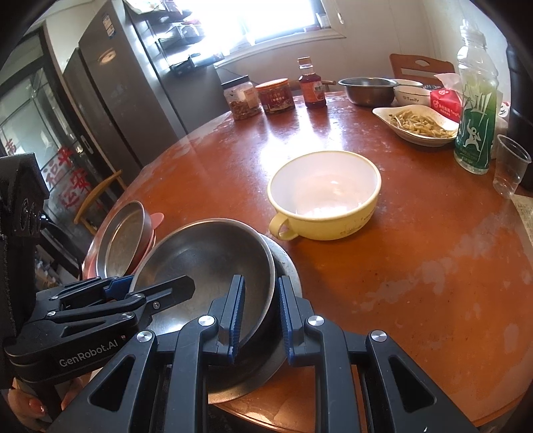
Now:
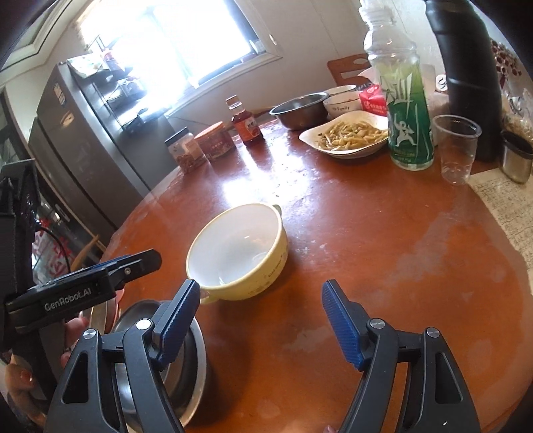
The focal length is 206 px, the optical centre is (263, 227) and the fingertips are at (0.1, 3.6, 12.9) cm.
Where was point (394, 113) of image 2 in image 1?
[468, 118]
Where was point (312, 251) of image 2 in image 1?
[391, 211]
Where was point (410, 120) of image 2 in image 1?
[481, 129]
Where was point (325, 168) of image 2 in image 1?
[396, 145]
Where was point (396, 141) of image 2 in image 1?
[464, 142]
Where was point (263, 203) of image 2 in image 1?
[355, 154]
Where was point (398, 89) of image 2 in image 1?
[478, 100]
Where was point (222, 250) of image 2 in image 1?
[305, 186]
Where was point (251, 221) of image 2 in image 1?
[341, 169]
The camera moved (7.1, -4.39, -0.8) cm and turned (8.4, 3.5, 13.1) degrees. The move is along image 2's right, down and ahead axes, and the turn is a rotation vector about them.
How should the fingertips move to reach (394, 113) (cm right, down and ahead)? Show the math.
Same point in image 1: (468, 118)
Lens distortion: too large to triangulate
Depth ≈ 18.2 cm
Right of the camera ≈ 15.8 cm
Down from the camera ≈ -13.9 cm
Offset = (right, down, depth) - fingertips = (15.8, -13.9, 18.2) - (0.1, 3.6, 12.9) = (15.7, -17.5, 5.3) cm
If I closed now, would that point be between the fingertips? no
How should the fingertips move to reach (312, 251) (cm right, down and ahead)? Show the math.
Same point in image 1: (391, 211)
Lens distortion: too large to triangulate
Depth ≈ 21.0 cm
Right of the camera ≈ 5.2 cm
Down from the camera ≈ 2.5 cm
Offset = (right, down, depth) - fingertips = (5.2, 2.5, 21.0) - (0.1, 3.6, 12.9) = (5.1, -1.1, 8.1) cm
If I closed now, would that point be between the fingertips? no
